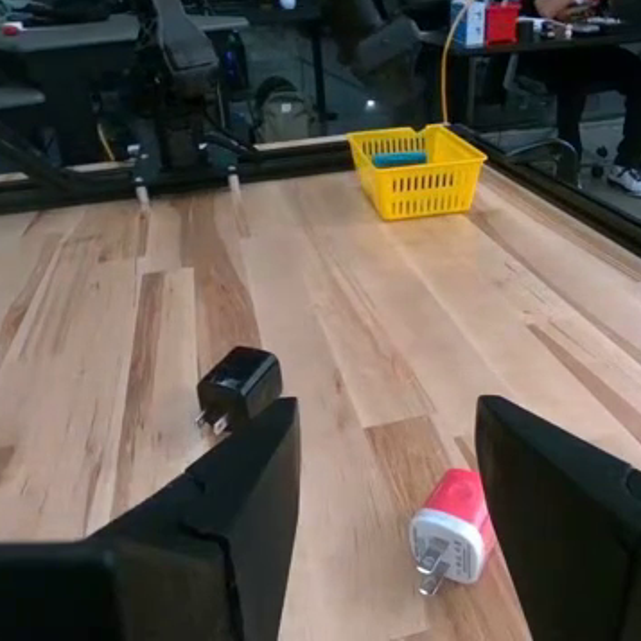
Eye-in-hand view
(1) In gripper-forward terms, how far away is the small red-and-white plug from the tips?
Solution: 8.2 cm
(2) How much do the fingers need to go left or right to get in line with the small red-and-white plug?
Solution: right: 3.1 cm
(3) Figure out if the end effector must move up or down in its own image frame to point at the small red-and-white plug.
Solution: down
